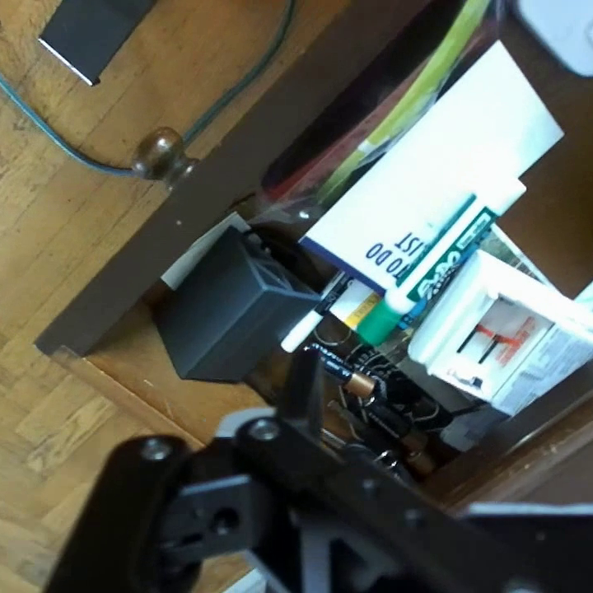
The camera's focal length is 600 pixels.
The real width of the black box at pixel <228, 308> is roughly 8.2 centimetres.
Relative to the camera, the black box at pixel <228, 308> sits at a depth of 30.7 centimetres.
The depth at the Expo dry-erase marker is 31.8 centimetres.
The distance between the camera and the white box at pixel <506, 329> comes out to 32.2 centimetres.
